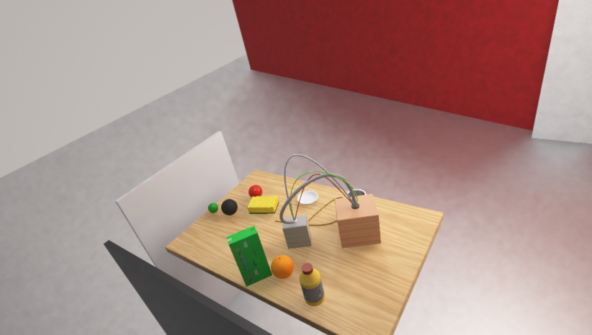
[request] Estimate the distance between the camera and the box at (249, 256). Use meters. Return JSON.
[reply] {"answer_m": 1.01}
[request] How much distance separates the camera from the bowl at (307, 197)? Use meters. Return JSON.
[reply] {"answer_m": 1.37}
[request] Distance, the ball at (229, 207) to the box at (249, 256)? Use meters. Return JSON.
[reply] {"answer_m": 0.37}
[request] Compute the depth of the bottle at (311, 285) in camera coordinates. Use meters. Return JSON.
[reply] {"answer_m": 0.91}
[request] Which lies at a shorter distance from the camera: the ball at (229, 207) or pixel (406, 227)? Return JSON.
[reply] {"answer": "pixel (406, 227)"}
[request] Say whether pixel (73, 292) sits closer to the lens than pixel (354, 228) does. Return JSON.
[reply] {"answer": false}
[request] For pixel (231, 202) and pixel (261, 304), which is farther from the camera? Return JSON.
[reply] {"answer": "pixel (261, 304)"}
